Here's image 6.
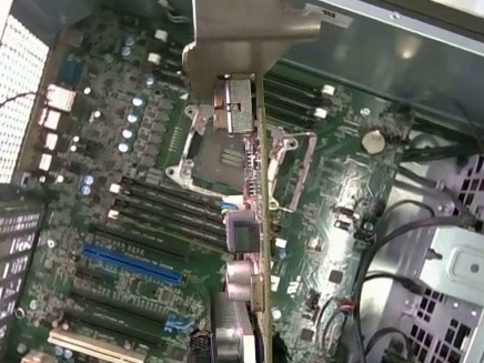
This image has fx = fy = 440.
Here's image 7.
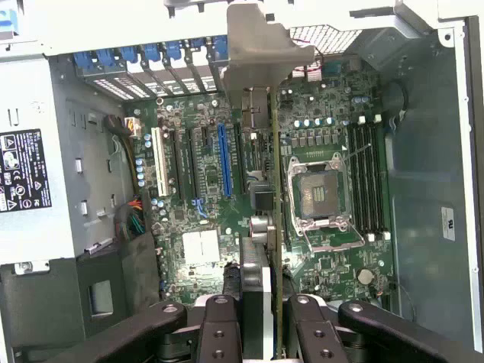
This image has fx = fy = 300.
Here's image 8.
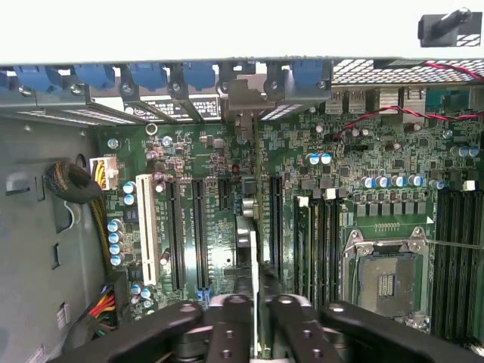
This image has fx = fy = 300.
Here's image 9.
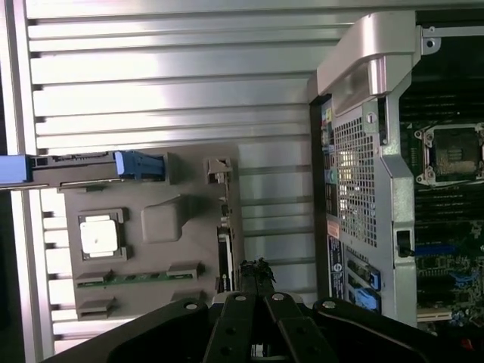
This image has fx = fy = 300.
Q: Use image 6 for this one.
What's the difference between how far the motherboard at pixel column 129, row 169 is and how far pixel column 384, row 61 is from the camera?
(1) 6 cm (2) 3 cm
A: (1)
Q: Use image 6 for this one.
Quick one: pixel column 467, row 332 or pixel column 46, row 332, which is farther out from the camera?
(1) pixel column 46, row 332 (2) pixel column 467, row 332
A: (1)
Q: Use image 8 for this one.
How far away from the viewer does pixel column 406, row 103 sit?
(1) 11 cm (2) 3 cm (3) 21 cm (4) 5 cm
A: (3)
